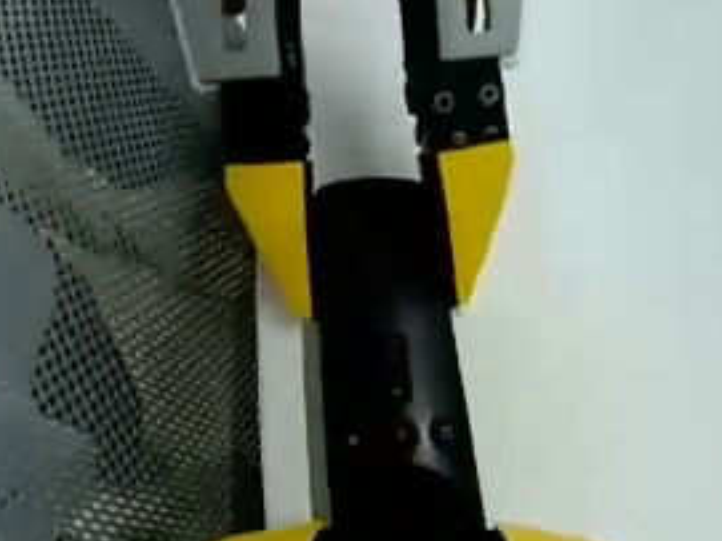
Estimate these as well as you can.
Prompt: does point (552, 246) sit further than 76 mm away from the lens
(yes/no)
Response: yes

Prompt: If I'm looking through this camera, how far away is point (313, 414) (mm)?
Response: 160 mm

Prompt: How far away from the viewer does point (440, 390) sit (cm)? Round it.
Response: 15 cm

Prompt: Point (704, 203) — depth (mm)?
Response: 188 mm

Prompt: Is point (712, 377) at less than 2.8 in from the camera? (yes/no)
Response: no

